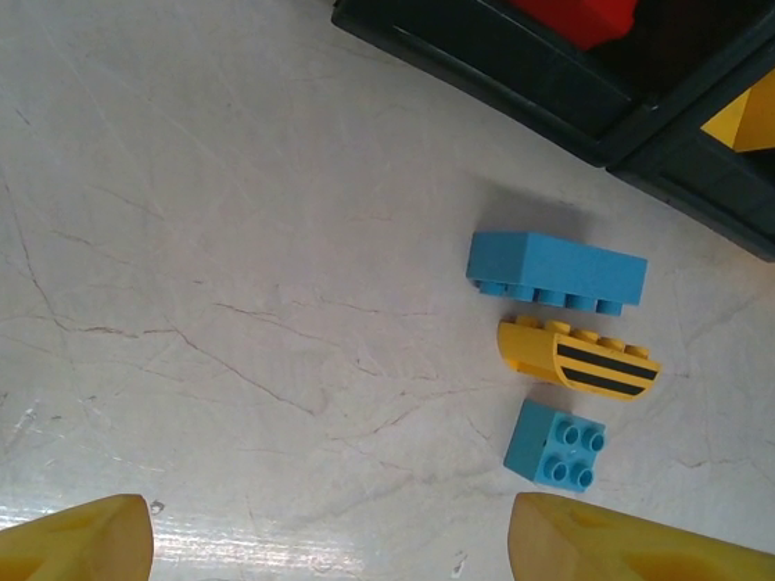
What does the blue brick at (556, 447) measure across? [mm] 36 mm
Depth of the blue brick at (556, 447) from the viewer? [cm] 22.7 cm
